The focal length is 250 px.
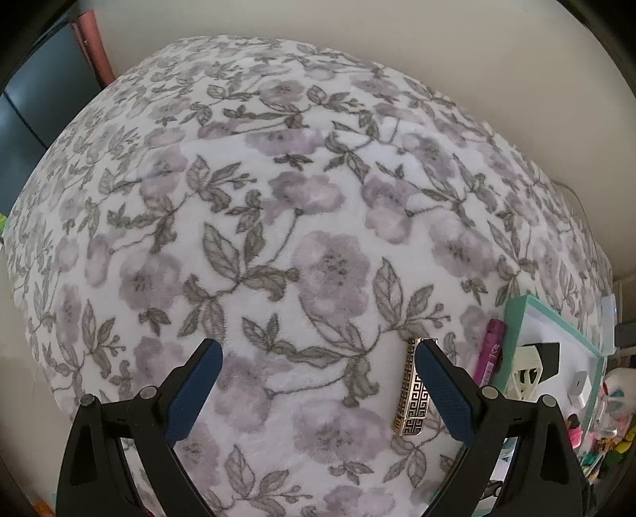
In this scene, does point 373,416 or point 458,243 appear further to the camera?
point 458,243

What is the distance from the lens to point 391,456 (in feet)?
0.514

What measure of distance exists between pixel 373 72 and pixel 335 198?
27.7 centimetres

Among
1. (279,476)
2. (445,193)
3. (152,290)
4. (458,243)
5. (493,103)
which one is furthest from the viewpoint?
(493,103)

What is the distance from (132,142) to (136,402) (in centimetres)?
34.0

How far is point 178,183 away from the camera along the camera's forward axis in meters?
0.211

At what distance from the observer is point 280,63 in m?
0.287

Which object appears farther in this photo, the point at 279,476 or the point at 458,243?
the point at 458,243

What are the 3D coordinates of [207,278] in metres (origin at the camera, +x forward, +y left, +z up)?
(0.188, 0.090, -0.004)

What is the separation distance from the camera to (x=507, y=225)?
22.6cm

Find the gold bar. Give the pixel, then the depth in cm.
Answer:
(413, 388), 16.4 cm

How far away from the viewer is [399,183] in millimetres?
216

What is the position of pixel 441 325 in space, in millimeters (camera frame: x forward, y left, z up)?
(190, -108, -46)

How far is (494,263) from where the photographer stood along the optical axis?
7.82 inches

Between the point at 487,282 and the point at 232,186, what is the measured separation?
268 mm

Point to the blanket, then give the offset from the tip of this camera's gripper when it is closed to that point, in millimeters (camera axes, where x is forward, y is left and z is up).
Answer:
(278,199), offset (81, 34, 101)

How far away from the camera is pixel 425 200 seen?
21.0 centimetres

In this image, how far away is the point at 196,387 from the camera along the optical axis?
0.264ft

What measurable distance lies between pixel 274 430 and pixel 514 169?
449 mm
